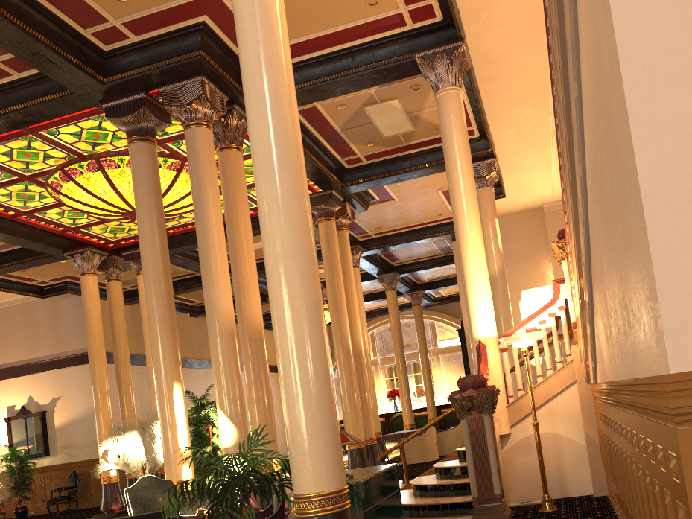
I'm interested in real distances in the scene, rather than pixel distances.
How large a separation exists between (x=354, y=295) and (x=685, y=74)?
11.5 meters

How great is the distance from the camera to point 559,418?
7.61 meters

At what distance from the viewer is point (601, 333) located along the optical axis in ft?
16.7

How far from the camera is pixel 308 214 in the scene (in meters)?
4.48

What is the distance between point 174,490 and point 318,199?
9487 mm

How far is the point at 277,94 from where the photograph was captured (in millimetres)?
4584

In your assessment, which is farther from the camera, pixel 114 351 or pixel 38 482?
pixel 38 482

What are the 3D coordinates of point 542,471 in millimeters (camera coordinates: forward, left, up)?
(6823, -2226, -2348)

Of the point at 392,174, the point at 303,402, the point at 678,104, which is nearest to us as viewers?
the point at 678,104

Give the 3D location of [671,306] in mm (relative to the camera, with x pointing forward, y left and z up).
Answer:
(2284, -1194, -163)

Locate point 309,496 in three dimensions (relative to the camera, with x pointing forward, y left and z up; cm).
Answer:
(393, 22, -148)

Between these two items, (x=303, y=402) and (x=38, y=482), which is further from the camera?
(x=38, y=482)

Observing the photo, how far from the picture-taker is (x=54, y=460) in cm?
1856

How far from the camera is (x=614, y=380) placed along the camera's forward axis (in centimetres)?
452

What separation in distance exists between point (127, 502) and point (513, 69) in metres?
8.18

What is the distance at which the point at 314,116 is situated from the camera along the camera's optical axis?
35.9ft

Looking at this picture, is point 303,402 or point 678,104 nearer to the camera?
point 678,104

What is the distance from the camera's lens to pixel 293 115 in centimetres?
461

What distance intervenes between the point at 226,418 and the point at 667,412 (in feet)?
21.1

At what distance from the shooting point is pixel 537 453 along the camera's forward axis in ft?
22.6

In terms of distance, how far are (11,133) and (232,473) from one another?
26.1 feet

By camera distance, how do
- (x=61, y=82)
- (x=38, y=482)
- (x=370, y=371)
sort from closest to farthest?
(x=61, y=82) < (x=370, y=371) < (x=38, y=482)

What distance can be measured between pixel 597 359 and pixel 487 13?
510 cm
